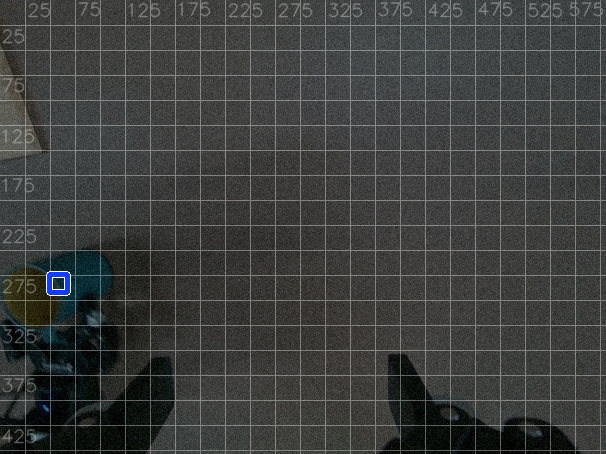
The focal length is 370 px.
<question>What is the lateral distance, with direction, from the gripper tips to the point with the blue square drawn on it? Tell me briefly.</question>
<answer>It comes to 26.7cm left.</answer>
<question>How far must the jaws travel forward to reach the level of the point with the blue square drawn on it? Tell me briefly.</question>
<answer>24.9cm forward.</answer>
